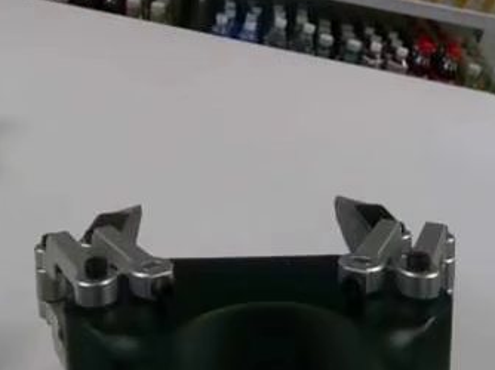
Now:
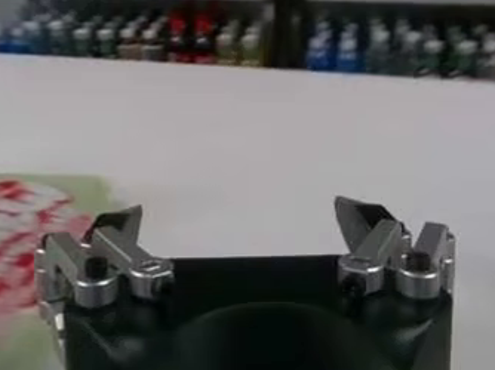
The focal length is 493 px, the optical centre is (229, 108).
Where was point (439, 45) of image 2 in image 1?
[332, 39]
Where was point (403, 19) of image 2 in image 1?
[303, 11]
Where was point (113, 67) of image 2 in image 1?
[11, 0]
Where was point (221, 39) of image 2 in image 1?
[131, 1]
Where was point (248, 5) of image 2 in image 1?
out of view
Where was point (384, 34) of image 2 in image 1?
[284, 22]
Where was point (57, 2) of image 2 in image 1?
out of view
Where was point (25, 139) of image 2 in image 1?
out of view
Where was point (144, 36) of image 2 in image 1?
out of view
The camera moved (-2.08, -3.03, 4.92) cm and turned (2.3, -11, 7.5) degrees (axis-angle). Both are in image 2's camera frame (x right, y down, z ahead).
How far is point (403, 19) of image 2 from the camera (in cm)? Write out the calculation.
Match in image 1: (303, 11)
Lens distortion: small
Without the rotation = (303, 11) rotated by (-2.3, 11, -7.5) degrees = (390, 12)
Disparity in x = 390 − 403 = -13 px
Pixels from centre = 390 − 229 = 161 px
Depth = (focal length × move right − pixels from centre × move ahead) / disparity = (493 × (-2.08) − 161 × 4.92) / (-13) = (-1025.44 − 792.12) / (-13) = -1817.56 / (-13) = 139.8 cm
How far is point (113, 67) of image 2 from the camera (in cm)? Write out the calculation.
Match in image 1: (11, 0)
Lens distortion: small
Without the rotation = (11, 0) rotated by (-2.3, 11, -7.5) degrees = (107, 48)
Disparity in y = 48 − 67 = -19 px
Pixels from centre = 48 − 108 = -60 px
Depth = (focal length × move down − pixels from centre × move ahead) / disparity = (493 × (-3.03) − (-60) × 4.92) / (-19) = (-1493.79 − (-295.2)) / (-19) = -1198.59 / (-19) = 63.1 cm
